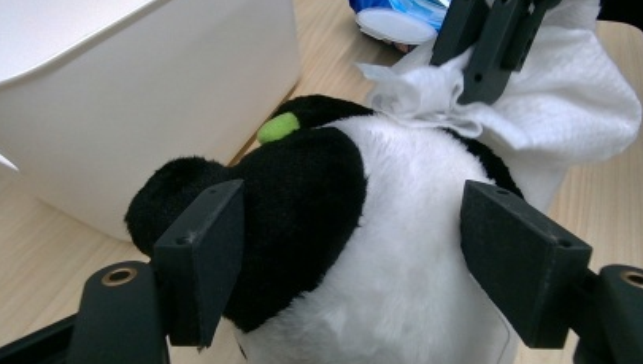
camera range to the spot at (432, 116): 0.130 m
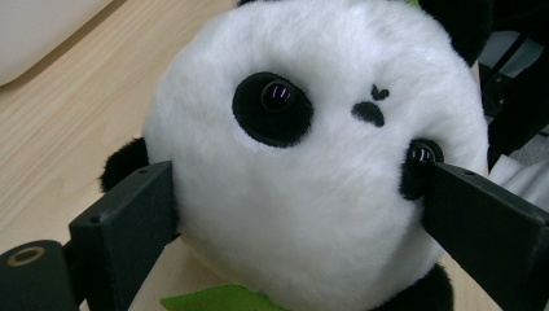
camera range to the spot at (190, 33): 0.233 m
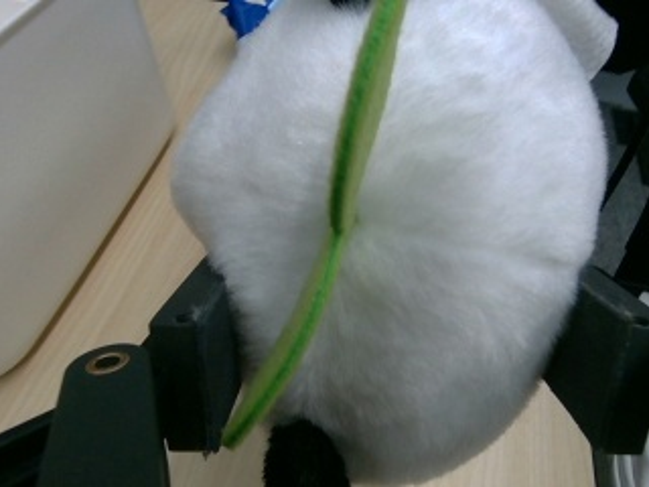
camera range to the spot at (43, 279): 0.257 m
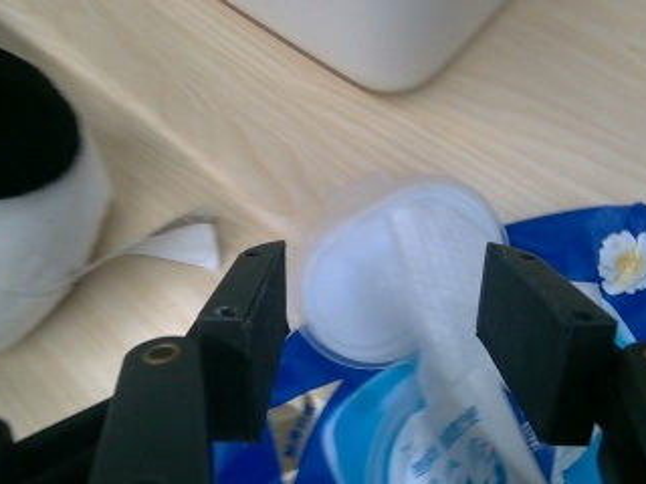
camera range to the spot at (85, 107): 0.273 m
